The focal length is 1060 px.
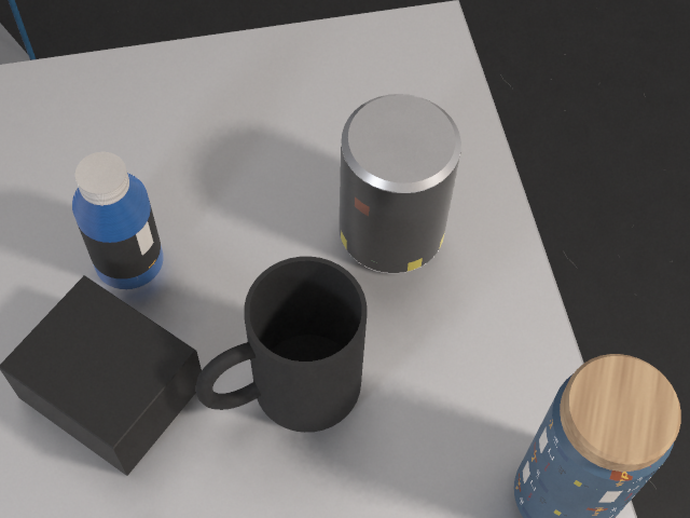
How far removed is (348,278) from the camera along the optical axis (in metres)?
0.604

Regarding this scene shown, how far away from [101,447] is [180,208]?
0.191 m

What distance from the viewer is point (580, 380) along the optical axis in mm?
526

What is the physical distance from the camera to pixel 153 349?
0.638 metres

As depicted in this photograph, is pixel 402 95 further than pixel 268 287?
Yes

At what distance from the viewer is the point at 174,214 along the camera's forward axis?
74.4 centimetres

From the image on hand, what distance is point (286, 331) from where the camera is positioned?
684 millimetres

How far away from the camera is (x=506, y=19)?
1.896 m

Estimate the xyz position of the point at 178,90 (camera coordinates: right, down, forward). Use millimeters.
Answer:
(-125, -127, 797)

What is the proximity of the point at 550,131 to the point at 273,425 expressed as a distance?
1219 mm

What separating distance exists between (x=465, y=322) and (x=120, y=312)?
0.741 ft

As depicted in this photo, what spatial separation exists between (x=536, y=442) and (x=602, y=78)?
1.368m

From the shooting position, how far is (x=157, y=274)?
72.0 centimetres

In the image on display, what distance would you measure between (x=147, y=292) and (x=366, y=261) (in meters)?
0.149

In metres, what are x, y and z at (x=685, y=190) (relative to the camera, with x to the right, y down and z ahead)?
(0.560, -0.113, 1.724)

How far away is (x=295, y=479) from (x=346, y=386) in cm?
7.2

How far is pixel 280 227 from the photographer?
741mm

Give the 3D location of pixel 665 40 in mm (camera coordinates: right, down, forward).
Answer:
(575, -392, 1881)

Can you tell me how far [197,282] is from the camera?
718 millimetres
